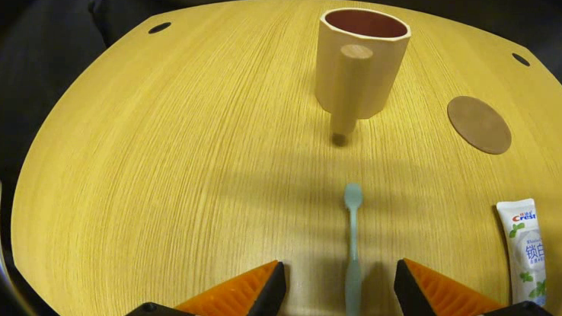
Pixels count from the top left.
closest to cam between the spot at (368, 97) and the spot at (442, 228)? Reply in plain English. The spot at (442, 228).
The spot at (241, 129) is less than 9.1 cm from camera, true? no
How far off is the spot at (355, 215) from whoever took this picture? Reply in plain English. The depth is 15.9 cm.
